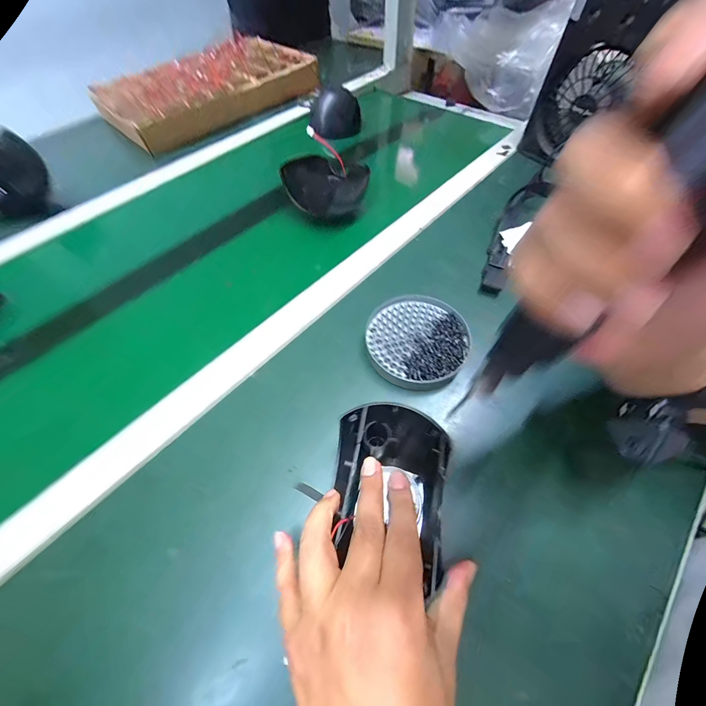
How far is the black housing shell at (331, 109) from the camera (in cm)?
65.1
